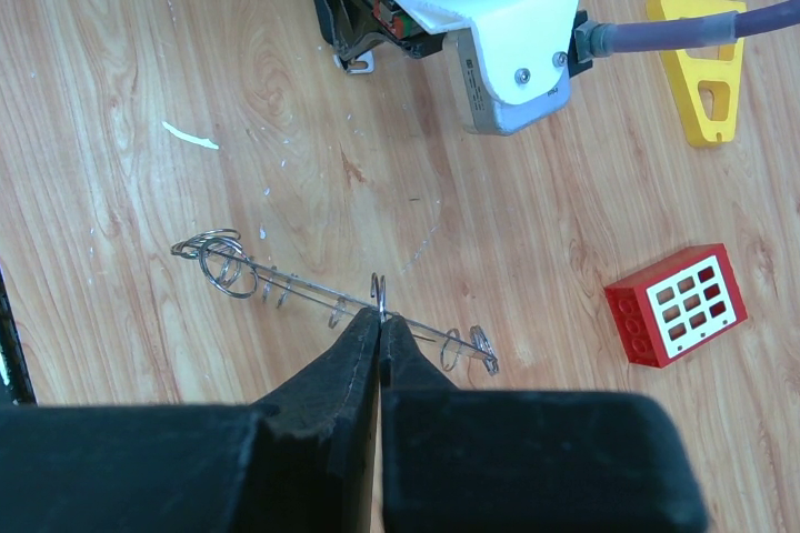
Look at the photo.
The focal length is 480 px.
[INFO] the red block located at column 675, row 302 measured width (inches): 2.7
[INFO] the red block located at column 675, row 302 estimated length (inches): 4.0
